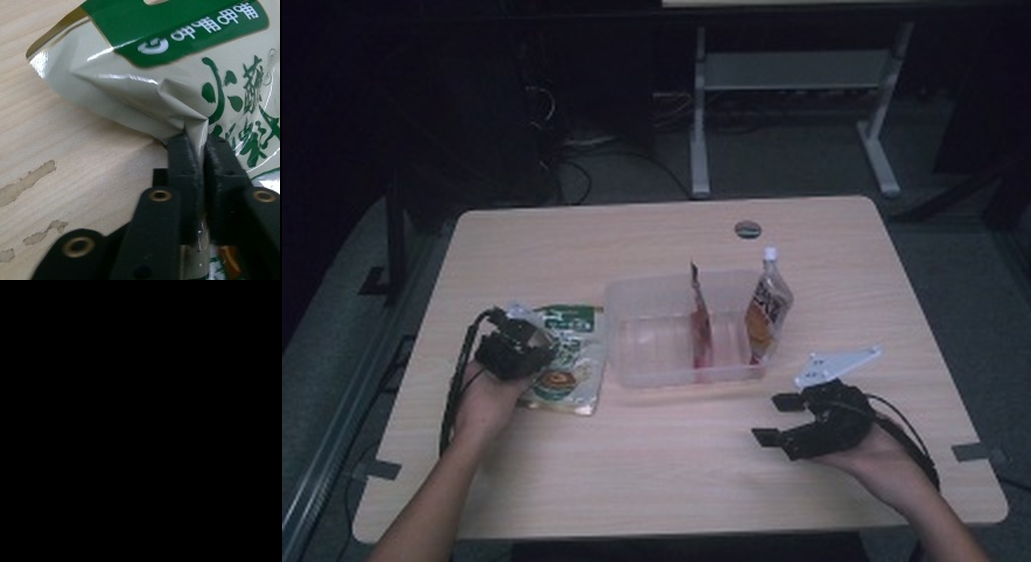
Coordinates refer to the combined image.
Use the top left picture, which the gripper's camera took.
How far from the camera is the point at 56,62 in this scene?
3.42 inches

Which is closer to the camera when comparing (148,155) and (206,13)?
(206,13)

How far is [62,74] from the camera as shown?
0.09 metres

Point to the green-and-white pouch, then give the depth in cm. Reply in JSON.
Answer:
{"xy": [253, 117], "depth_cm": 9.4}

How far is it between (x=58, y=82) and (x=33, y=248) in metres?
0.07

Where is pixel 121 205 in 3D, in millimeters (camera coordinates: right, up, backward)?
(-7, -28, -111)

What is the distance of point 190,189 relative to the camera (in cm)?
7.5

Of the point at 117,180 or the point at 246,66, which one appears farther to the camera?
the point at 117,180

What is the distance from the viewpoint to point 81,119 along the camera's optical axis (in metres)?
0.13

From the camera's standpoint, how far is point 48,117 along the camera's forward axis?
13.0 centimetres

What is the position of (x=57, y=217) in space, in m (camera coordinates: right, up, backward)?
(-0.035, -0.033, -0.114)

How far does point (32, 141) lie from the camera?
127 mm

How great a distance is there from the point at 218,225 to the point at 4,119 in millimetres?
113

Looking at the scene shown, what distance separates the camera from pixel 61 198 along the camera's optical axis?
0.382 ft

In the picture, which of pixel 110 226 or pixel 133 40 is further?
pixel 110 226

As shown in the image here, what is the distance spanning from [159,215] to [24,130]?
93 millimetres

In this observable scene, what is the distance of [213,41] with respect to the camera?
3.37 inches

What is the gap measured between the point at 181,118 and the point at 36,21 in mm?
112
